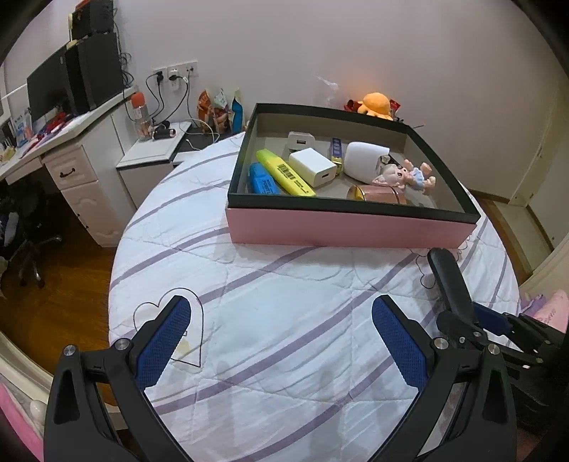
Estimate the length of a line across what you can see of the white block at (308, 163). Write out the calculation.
Physical span ≈ 5.8 cm
Edge pixels: (295, 152), (330, 181)
Span in pixels = √((330 - 295)² + (181 - 152)²) = 45 px
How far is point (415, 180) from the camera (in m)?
0.23
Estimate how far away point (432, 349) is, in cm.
6.0
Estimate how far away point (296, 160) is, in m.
0.26
